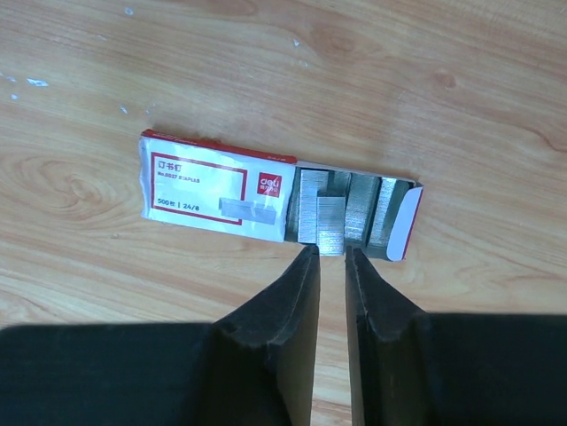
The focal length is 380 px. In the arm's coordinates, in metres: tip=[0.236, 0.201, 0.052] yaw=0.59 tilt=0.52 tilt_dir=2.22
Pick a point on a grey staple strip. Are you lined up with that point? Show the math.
Grey staple strip: at (331, 204)
Going straight down, the gripper lands at: (321, 229)
Offset right in the image ≈ 0.004 m
Offset up in the image ≈ 0.012 m
Image right, in the arm's axes = (cos(yaw), sin(yaw)) = (cos(0.59), sin(0.59)) = (0.831, 0.556)
Image up, in the arm's axes = (-sin(yaw), cos(yaw)) = (-0.556, 0.831)
Move = offset right * image right + offset up * image up = 0.004 * (0.831, 0.556) + 0.012 * (-0.556, 0.831) = (-0.003, 0.012) m
New position = tip + move = (0.236, 0.201) + (-0.003, 0.012) = (0.233, 0.213) m
Length of the move = sqrt((-0.003)^2 + 0.012^2) = 0.012 m
Lined up (within 0.02 m)? 0.012 < 0.02, so yes
